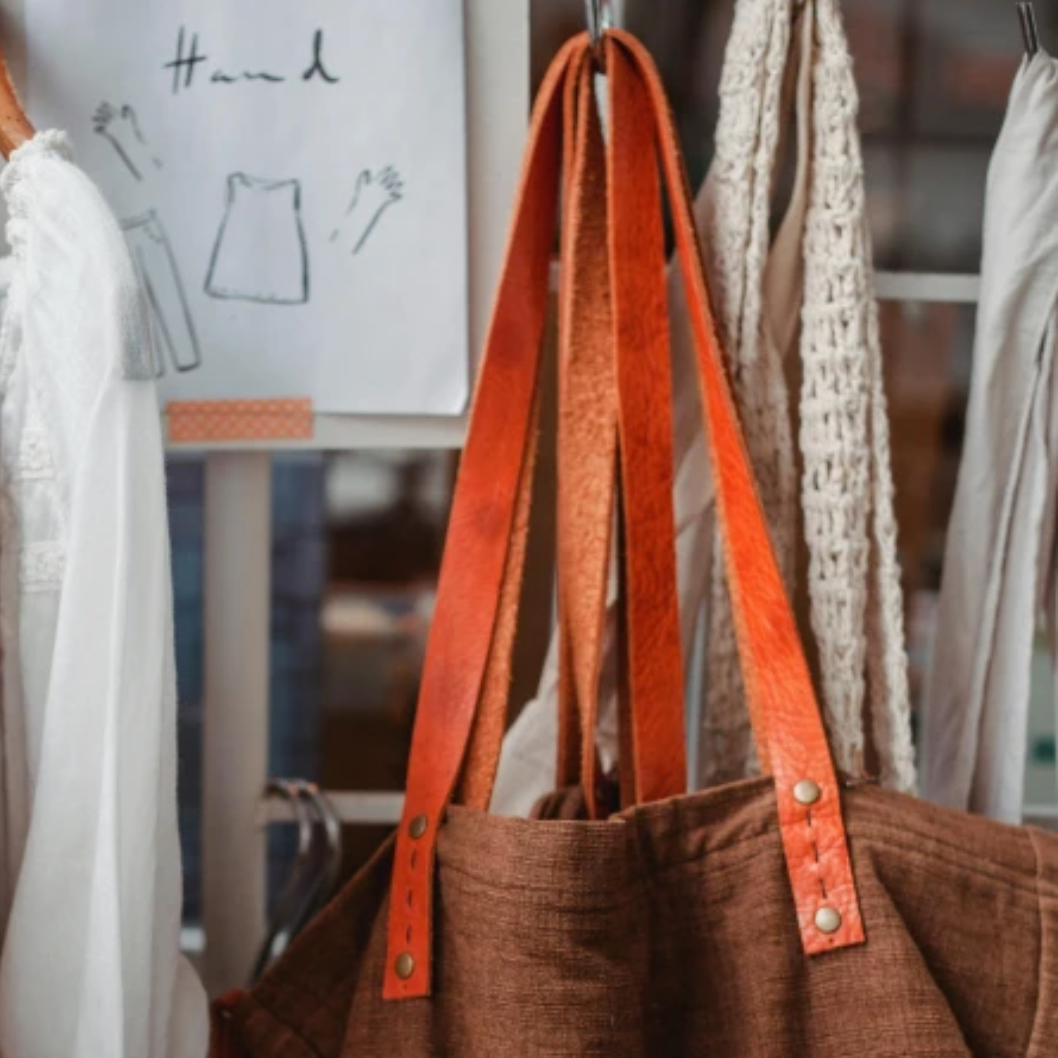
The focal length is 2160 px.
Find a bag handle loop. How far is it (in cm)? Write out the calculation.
Position in the image: (500, 531)
Edge pixels: (578, 39), (807, 952)
Span in the image = √((807 − 578)² + (952 − 39)²) = 941 px
Real span ≈ 42.2 cm
Distance from the camera = focal length × real span ÷ span in the image = 2160 × 42.2 ÷ 941 = 96.9 cm
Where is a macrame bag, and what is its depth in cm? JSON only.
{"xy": [785, 438], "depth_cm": 101.3}
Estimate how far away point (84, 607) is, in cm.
91.4
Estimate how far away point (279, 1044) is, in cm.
100.2
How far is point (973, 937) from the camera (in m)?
0.917
